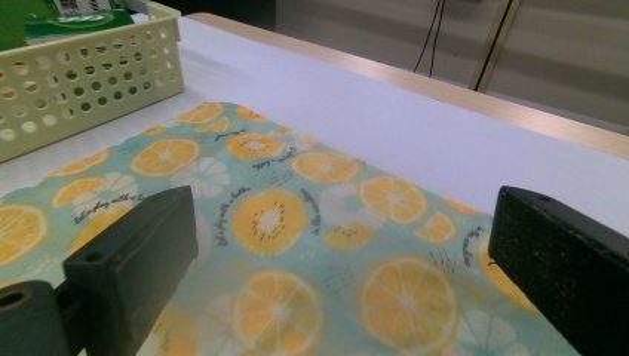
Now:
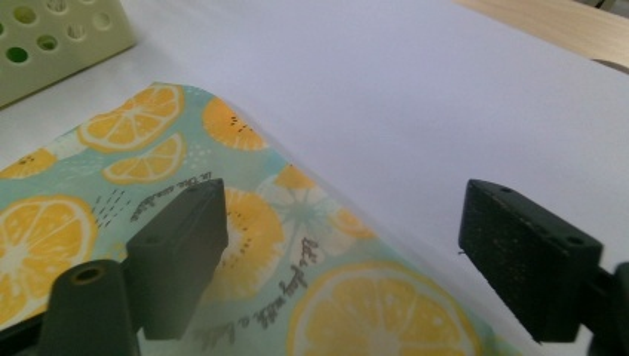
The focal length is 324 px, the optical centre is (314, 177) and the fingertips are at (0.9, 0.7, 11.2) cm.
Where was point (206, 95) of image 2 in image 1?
[236, 104]
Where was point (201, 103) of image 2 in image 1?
[233, 107]
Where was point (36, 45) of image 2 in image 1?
[141, 86]
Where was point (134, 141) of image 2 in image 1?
[204, 121]
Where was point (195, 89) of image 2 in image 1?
[229, 103]
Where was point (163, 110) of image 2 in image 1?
[215, 111]
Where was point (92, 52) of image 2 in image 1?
[164, 93]
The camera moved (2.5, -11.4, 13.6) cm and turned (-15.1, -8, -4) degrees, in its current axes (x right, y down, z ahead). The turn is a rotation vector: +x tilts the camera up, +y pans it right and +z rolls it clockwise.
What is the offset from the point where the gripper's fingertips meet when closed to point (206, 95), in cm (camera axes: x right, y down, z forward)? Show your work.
Match in image 1: (236, 104)
Lens distortion: small
Without the rotation = (236, 104) rotated by (15.1, 8, 4) degrees = (286, 5)
Shift in y = 5 - 95 = -90 px
Pixels from centre = 5 - 177 = -172 px
Depth = (focal length · move down - pixels from centre · move ahead) / shift = (324 · (-11.4) - (-172) · 13.6) / (-90) = (-3693.6 - (-2339.2)) / (-90) = -1354.4 / (-90) = 15.0 cm
Right of the camera = (x - centre x) · depth / focal length = (206 - 314) · 15.0 / 324 = -5.0 cm
Down from the camera = (y - centre y) · depth / focal length = (95 - 177) · 15.0 / 324 = -3.8 cm
Offset = (right, down, depth) - fingertips = (-5.0, -3.8, 15.0) - (0.9, 0.7, 11.2) = (-5.9, -4.5, 3.8) cm
Is that point where the fingertips would close? no
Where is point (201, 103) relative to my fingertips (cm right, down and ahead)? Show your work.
Match in image 1: (233, 107)
Lens distortion: small
Without the rotation = (233, 107) rotated by (15.1, 8, 4) degrees = (283, 8)
Shift in y = 8 - 103 = -95 px
Pixels from centre = 8 - 177 = -169 px
Depth = (focal length · move down - pixels from centre · move ahead) / shift = (324 · (-11.4) - (-169) · 13.6) / (-95) = (-3693.6 - (-2298.4)) / (-95) = -1395.2 / (-95) = 14.7 cm
Right of the camera = (x - centre x) · depth / focal length = (201 - 314) · 14.7 / 324 = -5.1 cm
Down from the camera = (y - centre y) · depth / focal length = (103 - 177) · 14.7 / 324 = -3.4 cm
Offset = (right, down, depth) - fingertips = (-5.1, -3.4, 14.7) - (0.9, 0.7, 11.2) = (-6.0, -4.1, 3.5) cm
Is that point where the fingertips would close? no
